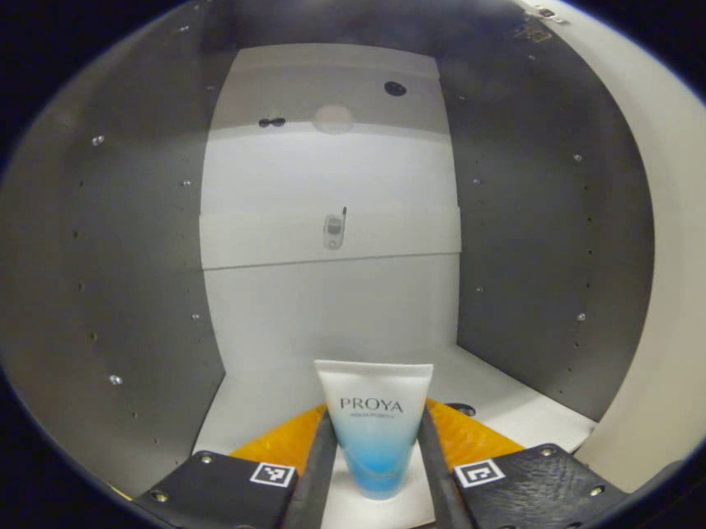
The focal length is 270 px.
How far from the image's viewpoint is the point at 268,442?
8.9cm

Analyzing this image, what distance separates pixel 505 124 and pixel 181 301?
45.1cm

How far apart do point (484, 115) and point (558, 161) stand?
157 mm

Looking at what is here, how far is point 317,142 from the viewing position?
33.7 cm

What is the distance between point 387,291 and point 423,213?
0.462 feet

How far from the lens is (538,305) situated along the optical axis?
240mm

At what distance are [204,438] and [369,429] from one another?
0.21 m

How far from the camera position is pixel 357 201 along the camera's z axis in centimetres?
35.0

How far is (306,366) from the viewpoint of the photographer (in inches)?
13.69

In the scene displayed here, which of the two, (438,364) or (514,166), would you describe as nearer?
(514,166)

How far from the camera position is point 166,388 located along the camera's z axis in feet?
0.52

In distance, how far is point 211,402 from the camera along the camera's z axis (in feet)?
0.80

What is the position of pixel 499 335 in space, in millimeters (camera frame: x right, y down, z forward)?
(197, 109, 305)

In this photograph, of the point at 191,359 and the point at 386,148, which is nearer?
the point at 191,359

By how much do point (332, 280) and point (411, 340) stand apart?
163 mm

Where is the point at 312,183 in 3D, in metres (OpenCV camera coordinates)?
(-0.056, -0.124, 0.337)

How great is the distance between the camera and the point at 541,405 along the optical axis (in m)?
0.19

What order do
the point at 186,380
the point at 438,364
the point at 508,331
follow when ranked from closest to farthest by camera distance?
the point at 186,380
the point at 508,331
the point at 438,364

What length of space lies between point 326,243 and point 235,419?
10.71 inches

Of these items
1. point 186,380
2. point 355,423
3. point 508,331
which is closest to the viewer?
point 355,423

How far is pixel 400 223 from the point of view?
36.4 cm

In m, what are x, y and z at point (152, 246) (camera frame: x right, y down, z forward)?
(-0.180, -0.020, 0.186)

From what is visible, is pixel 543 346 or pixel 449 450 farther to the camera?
pixel 543 346
